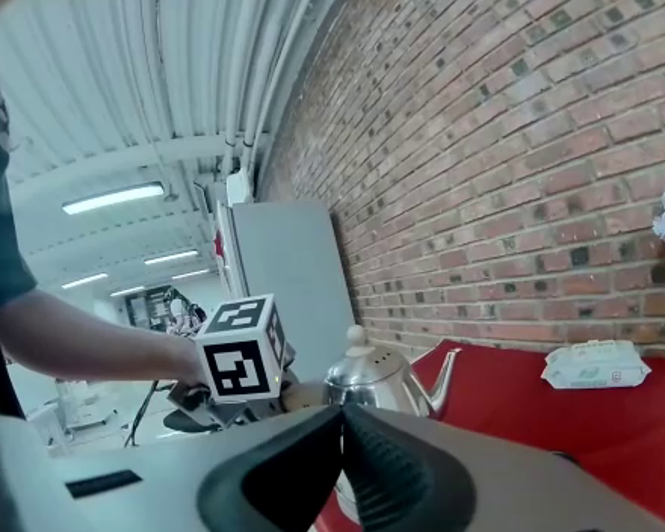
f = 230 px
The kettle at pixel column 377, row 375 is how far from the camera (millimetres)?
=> 214 millimetres
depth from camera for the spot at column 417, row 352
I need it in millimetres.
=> 871 millimetres
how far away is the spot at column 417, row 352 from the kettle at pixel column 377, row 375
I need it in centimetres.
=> 77 centimetres
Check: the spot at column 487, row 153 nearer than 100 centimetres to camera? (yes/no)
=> yes
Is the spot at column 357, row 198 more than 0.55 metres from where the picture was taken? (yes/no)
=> yes
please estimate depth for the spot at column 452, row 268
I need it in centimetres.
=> 68 centimetres
